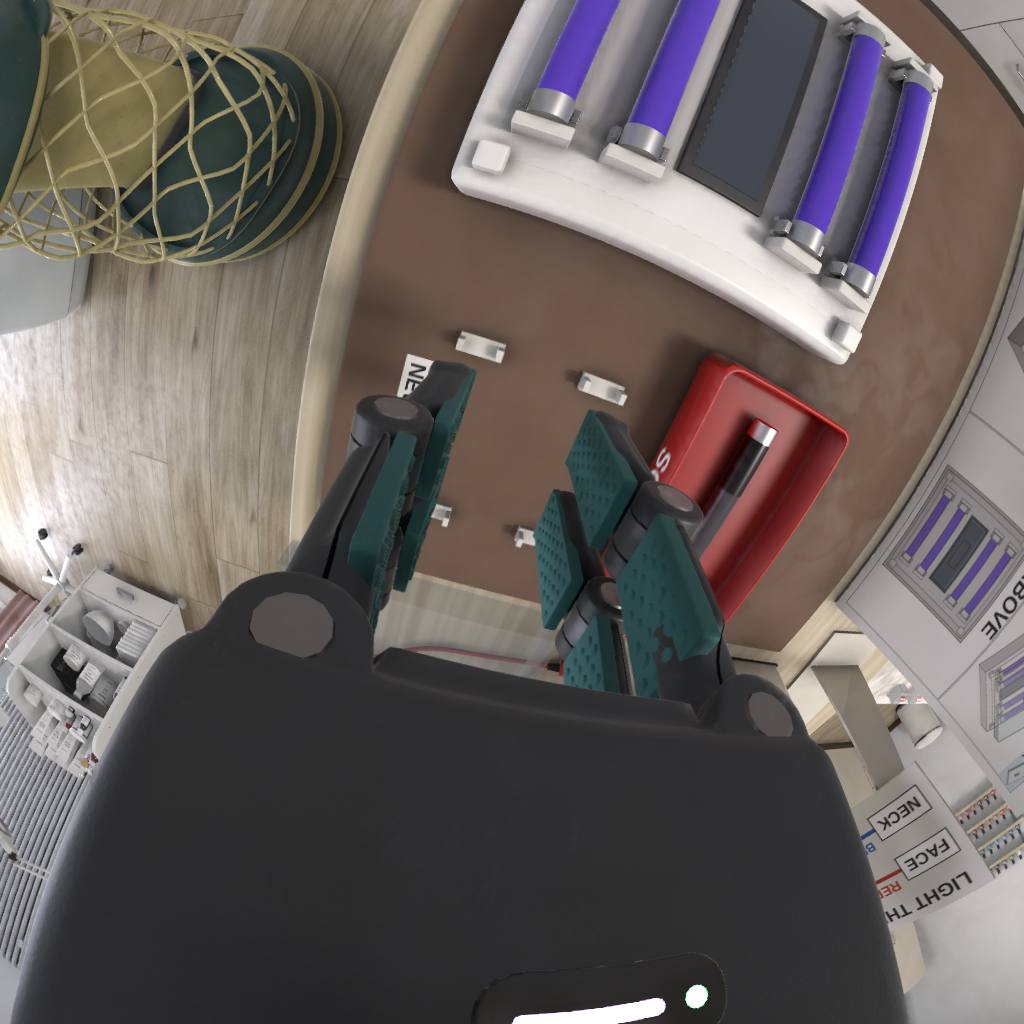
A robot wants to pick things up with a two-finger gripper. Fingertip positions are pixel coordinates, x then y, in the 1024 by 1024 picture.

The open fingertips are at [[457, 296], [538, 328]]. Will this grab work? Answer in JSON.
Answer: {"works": false, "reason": "misses"}

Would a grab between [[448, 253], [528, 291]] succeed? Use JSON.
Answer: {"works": false, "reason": "misses"}

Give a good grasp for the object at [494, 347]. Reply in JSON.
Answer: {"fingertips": [[430, 319], [529, 372]]}

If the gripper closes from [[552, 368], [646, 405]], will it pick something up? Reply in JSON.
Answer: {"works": true}

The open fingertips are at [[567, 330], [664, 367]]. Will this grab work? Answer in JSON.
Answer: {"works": false, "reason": "misses"}

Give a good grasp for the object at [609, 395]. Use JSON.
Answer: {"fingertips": [[583, 346], [614, 422]]}

